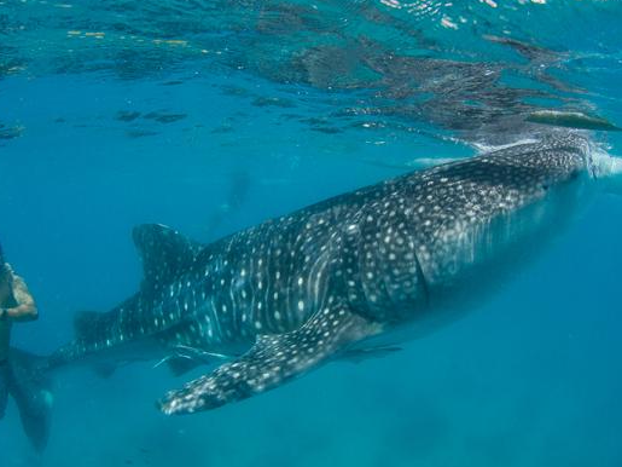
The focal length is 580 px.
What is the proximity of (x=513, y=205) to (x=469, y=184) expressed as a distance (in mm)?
531

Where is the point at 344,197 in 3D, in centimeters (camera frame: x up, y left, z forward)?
(40, -38, 662)

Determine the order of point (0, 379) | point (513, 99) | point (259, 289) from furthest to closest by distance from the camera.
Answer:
point (513, 99)
point (0, 379)
point (259, 289)

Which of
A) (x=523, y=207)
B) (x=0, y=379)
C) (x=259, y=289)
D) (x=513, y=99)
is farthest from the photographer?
(x=513, y=99)

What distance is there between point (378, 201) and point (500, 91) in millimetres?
7743

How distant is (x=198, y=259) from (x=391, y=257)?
3125 mm

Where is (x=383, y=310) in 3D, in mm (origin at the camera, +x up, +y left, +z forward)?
(-695, -654, 5284)

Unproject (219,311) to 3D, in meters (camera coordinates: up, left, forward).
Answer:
(-0.92, 1.08, 6.80)

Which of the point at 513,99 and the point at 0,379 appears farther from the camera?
the point at 513,99

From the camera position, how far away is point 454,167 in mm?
6086

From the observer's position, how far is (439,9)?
28.3ft

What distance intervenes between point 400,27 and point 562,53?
284 cm

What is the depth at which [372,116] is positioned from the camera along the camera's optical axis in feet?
57.6

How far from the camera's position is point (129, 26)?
10.2 meters

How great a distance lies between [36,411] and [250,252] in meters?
5.83

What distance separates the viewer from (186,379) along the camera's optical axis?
28772 mm

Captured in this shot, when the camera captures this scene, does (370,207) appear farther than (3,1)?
No

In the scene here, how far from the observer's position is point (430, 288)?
5.24 metres

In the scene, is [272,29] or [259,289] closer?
[259,289]

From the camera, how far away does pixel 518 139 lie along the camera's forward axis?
56.1ft

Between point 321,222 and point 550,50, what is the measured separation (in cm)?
597

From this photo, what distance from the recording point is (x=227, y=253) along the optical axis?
280 inches

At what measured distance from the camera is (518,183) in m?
5.40
